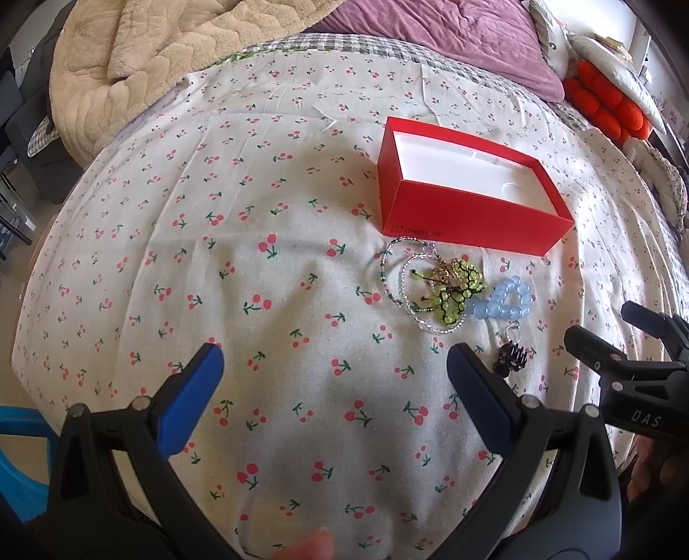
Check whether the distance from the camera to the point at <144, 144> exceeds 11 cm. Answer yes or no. yes
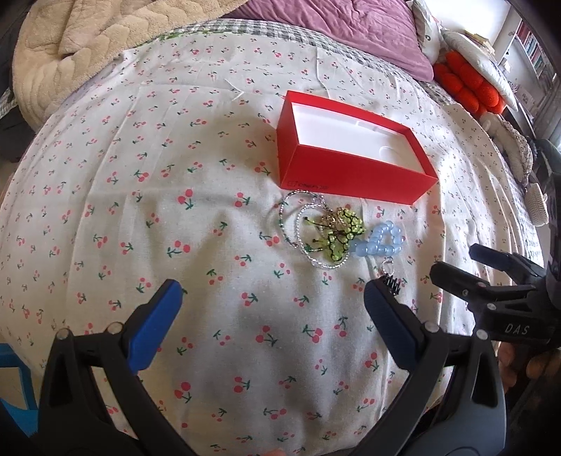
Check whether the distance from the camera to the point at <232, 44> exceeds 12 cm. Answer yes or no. yes
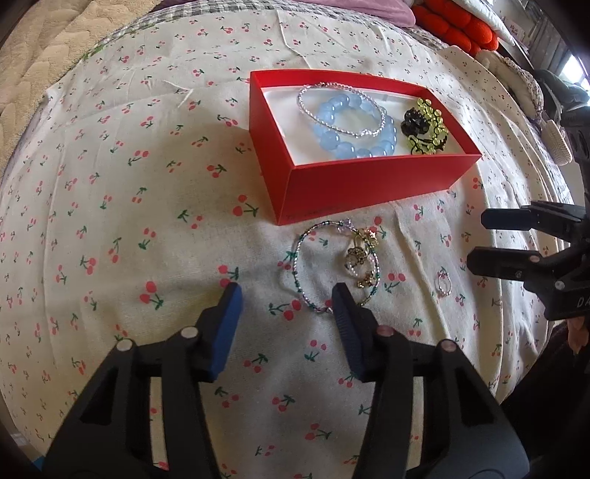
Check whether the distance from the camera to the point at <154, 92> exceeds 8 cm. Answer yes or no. yes
